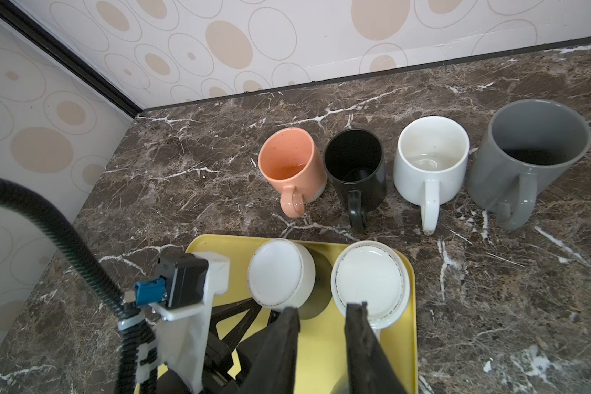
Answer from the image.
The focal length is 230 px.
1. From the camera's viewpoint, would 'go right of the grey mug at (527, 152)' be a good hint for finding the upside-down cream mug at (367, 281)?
no
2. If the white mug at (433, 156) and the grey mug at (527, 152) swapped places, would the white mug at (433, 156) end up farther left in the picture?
no
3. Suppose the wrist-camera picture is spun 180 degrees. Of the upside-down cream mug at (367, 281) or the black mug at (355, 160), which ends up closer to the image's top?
the upside-down cream mug
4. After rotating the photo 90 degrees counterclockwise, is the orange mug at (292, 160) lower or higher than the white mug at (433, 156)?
lower
